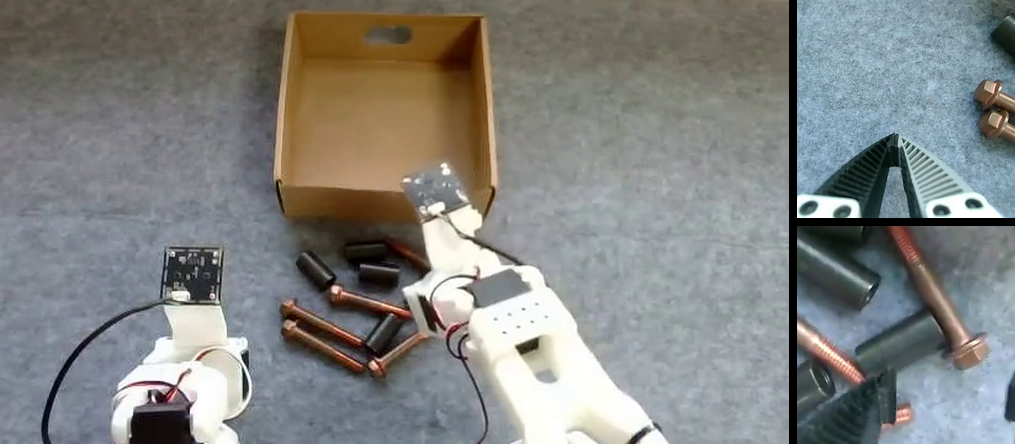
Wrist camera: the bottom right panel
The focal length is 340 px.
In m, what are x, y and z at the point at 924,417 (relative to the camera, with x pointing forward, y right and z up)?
(0.148, 0.008, -0.036)

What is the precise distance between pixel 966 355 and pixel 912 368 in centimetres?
2.6

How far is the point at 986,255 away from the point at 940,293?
26mm

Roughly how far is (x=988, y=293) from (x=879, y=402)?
0.06m

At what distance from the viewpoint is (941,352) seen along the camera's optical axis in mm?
145

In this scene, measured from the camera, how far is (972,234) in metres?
0.14

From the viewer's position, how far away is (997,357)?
0.14 meters

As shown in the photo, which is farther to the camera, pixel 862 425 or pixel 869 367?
pixel 869 367

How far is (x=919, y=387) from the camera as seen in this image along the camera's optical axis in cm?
14.8

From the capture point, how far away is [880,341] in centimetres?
13.5

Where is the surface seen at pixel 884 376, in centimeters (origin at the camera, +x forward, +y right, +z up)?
(12.0, -0.7, -1.4)

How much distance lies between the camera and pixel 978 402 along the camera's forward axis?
145 mm

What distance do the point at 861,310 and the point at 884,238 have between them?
0.106 ft

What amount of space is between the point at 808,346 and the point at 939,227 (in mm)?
73

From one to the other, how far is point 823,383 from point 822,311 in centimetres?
3.1

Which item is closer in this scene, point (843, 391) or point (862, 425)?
point (862, 425)

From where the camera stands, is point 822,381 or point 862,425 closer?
point 862,425

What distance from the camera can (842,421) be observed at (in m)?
0.10

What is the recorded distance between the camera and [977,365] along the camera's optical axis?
14.4 centimetres

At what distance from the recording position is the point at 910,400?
0.487 feet

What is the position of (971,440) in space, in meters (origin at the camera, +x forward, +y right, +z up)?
(0.147, 0.029, -0.046)
